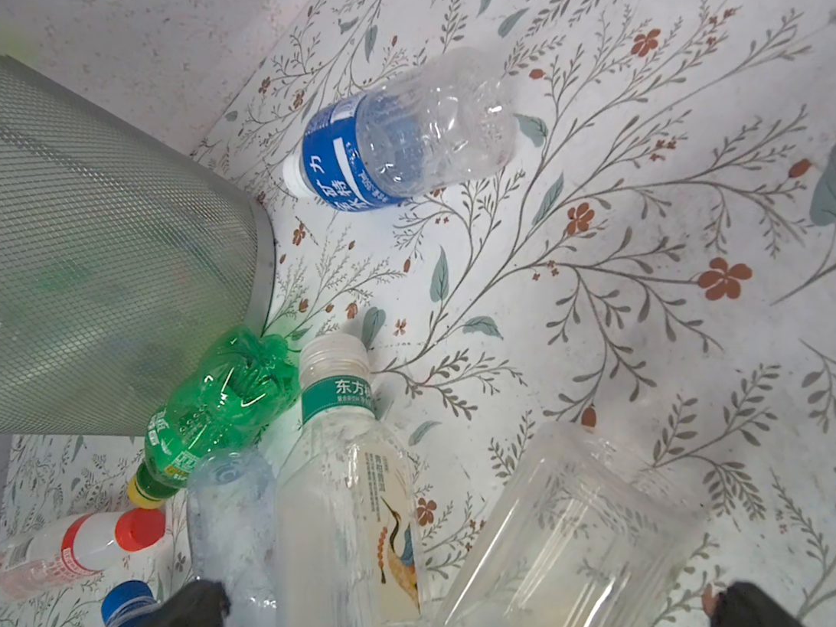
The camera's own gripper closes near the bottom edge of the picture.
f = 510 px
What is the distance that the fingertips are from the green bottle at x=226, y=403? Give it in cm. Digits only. 29.2
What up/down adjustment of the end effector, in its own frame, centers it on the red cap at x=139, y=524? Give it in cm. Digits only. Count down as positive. 23.1
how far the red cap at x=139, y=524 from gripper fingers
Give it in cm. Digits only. 42.7
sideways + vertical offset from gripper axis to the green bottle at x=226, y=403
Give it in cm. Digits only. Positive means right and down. (-16.5, 10.7)
